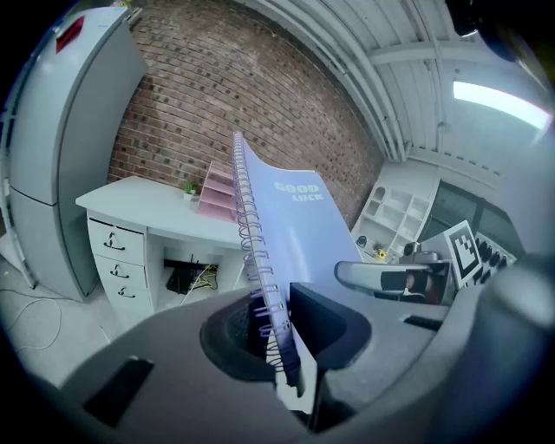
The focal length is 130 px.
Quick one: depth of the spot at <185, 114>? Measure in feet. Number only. 2.1
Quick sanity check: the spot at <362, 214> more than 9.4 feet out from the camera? No.
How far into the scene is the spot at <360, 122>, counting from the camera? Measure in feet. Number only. 4.6
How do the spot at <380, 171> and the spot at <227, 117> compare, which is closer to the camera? spot at <227, 117>
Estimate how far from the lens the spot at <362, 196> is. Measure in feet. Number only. 7.1
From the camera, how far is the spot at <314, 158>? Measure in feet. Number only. 4.3
